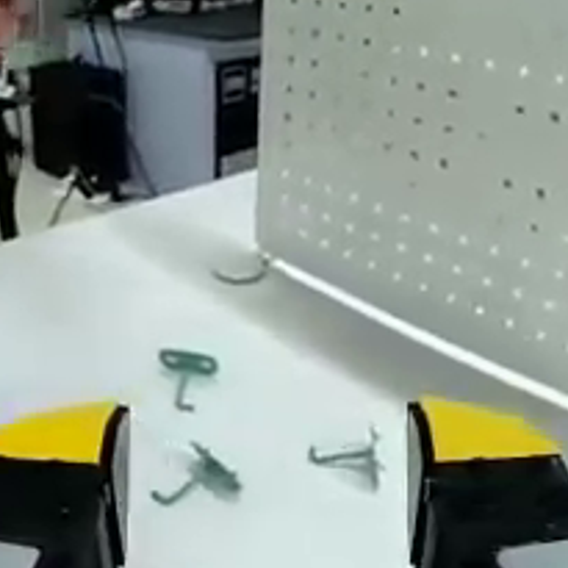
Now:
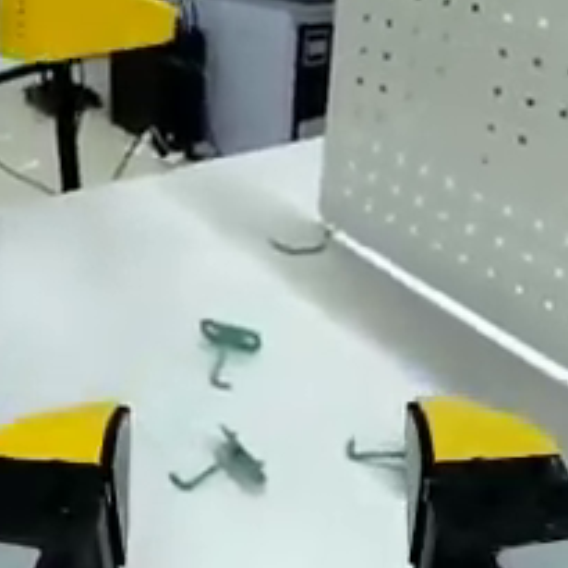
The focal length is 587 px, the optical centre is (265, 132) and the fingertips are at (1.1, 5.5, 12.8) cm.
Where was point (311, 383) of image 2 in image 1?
[269, 400]
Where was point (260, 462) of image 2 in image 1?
[233, 473]
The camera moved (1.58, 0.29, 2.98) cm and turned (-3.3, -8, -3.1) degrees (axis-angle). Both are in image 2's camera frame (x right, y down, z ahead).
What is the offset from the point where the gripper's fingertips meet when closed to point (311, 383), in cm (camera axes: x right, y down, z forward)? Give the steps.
In image 1: (269, 400)
Lens distortion: too large to triangulate
Depth: about 35.2 cm
Right of the camera: about 3.0 cm
Down from the camera: about 16.1 cm
From the fingertips = (right, down, depth) - fingertips = (3.0, 16.1, 35.2) - (1.1, 5.5, 12.8) = (1.9, 10.6, 22.4) cm
Would the fingertips close on that exact spot? no
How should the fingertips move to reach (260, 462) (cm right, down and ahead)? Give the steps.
In image 1: (233, 473)
Lens distortion: too large to triangulate
Depth: about 27.0 cm
Right of the camera: about -0.3 cm
Down from the camera: about 17.1 cm
From the fingertips = (right, down, depth) - fingertips = (-0.3, 17.1, 27.0) - (1.1, 5.5, 12.8) = (-1.4, 11.6, 14.2) cm
Would the fingertips close on that exact spot? no
